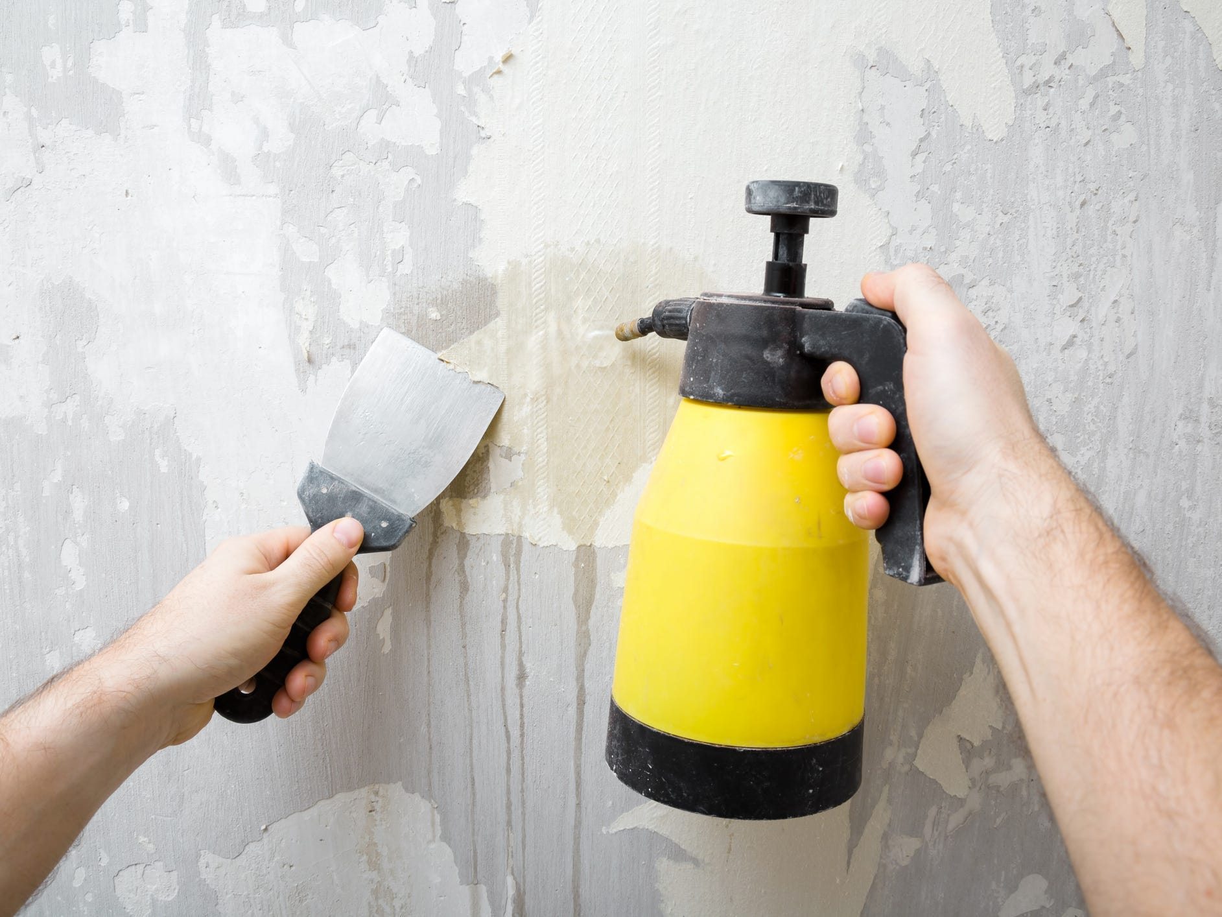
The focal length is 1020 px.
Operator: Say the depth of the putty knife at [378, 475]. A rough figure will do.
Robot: 22 inches or so.
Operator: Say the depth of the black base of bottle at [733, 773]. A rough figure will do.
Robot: 18 inches or so.
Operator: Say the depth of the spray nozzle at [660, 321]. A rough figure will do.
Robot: 20 inches or so.
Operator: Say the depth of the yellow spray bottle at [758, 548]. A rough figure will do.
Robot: 18 inches or so.
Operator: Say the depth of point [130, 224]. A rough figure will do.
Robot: 22 inches or so.
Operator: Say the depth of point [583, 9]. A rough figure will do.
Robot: 22 inches or so.
